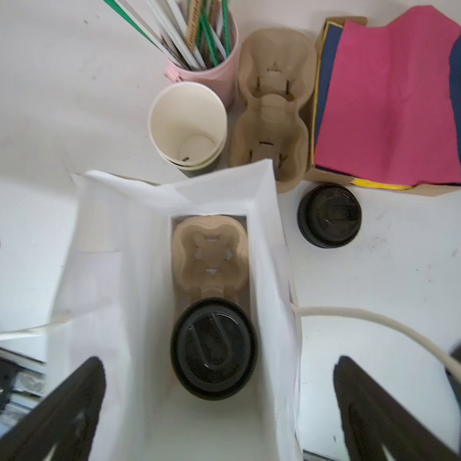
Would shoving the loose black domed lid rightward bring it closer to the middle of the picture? no
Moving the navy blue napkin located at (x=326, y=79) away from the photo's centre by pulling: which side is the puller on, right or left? right
